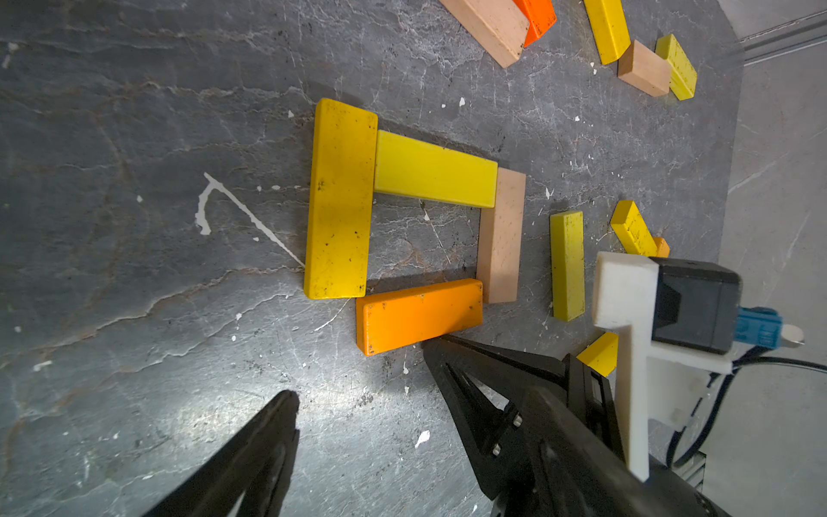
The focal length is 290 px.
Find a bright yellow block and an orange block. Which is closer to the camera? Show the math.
Bright yellow block: pixel (685, 76), depth ≈ 34.5 cm
Orange block: pixel (406, 316), depth ≈ 16.6 cm
Depths: 16.6 < 34.5
Answer: orange block
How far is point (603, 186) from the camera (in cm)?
29.4
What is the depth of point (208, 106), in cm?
12.4
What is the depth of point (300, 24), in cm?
14.0
